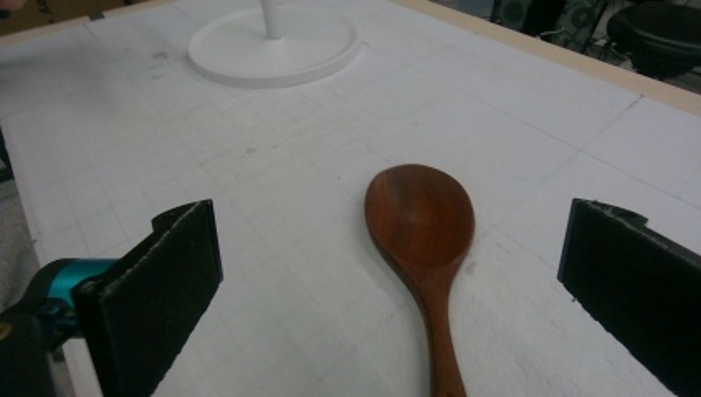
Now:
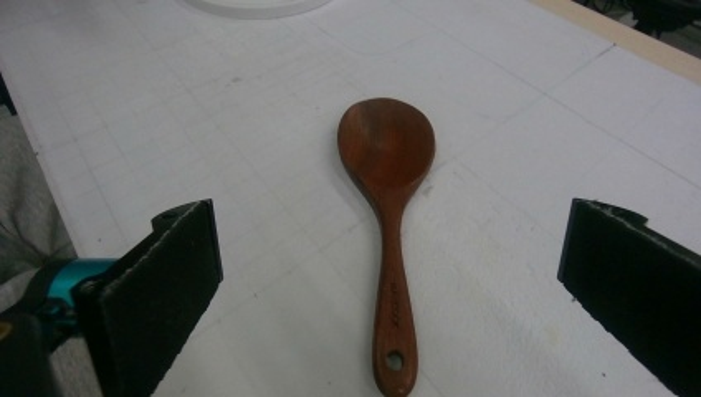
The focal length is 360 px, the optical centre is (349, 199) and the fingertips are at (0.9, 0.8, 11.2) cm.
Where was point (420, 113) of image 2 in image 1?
[452, 179]
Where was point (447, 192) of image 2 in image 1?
[493, 268]
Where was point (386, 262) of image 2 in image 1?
[437, 364]
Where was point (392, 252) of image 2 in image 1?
[443, 349]
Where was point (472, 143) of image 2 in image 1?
[512, 209]
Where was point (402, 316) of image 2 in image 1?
out of view
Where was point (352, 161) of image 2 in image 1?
[383, 237]
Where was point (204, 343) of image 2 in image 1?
out of view
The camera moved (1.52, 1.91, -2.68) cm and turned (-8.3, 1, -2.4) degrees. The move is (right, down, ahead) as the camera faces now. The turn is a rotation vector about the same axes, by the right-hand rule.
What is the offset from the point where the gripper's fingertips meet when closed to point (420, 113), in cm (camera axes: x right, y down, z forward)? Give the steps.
Same point in image 1: (452, 179)
Lens distortion: small
Corrected for the turn = (452, 179) rotated by (8.3, -1, 2.4) degrees = (449, 130)
Parallax in x = 449 - 420 = 29 px
Pixels from centre = 449 - 349 = 100 px
Depth = (focal length · move right - pixels from centre · move ahead) / parallax = (360 · 1.52 - 100 · (-2.68)) / 29 = (547.2 - (-268)) / 29 = 815.2 / 29 = 28.1 cm
Right of the camera = (x - centre x) · depth / focal length = (420 - 349) · 28.1 / 360 = 5.5 cm
Down from the camera = (y - centre y) · depth / focal length = (113 - 199) · 28.1 / 360 = -6.7 cm
Offset = (right, down, depth) - fingertips = (5.5, -6.7, 28.1) - (0.9, 0.8, 11.2) = (4.6, -7.5, 16.9) cm
Between the fingers? no
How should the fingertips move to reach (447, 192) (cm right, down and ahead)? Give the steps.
Same point in image 1: (493, 268)
Lens distortion: small
Corrected for the turn = (493, 268) rotated by (8.3, -1, 2.4) degrees = (481, 220)
Parallax in x = 481 - 447 = 34 px
Pixels from centre = 481 - 349 = 132 px
Depth = (focal length · move right - pixels from centre · move ahead) / parallax = (360 · 1.52 - 132 · (-2.68)) / 34 = (547.2 - (-353.76)) / 34 = 900.96 / 34 = 26.5 cm
Right of the camera = (x - centre x) · depth / focal length = (447 - 349) · 26.5 / 360 = 7.2 cm
Down from the camera = (y - centre y) · depth / focal length = (192 - 199) · 26.5 / 360 = -0.5 cm
Offset = (right, down, depth) - fingertips = (7.2, -0.5, 26.5) - (0.9, 0.8, 11.2) = (6.3, -1.3, 15.3) cm
Between the fingers? no
